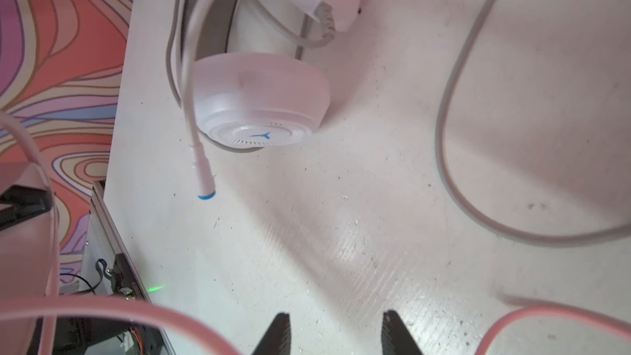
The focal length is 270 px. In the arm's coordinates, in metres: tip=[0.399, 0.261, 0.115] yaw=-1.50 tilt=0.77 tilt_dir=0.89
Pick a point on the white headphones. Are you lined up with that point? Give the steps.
White headphones: at (258, 101)
Going straight down, the gripper lands at: (421, 258)
Offset right in the picture ≈ -0.066 m
Offset up in the picture ≈ 0.090 m
Picture right, in the arm's axes = (cos(yaw), sin(yaw)) = (cos(-1.50), sin(-1.50)) = (0.071, -0.997)
Picture up, in the arm's axes = (-sin(yaw), cos(yaw)) = (0.997, 0.071)
Move = offset right × picture right + offset up × picture up = -0.066 × (0.071, -0.997) + 0.090 × (0.997, 0.071) = (0.085, 0.072) m
New position = tip + move = (0.399, 0.261) + (0.085, 0.072) = (0.484, 0.333) m
Distance to move = √(0.085² + 0.072²) = 0.111 m
Lined up (within 0.02 m)? 0.111 ≥ 0.02, so no
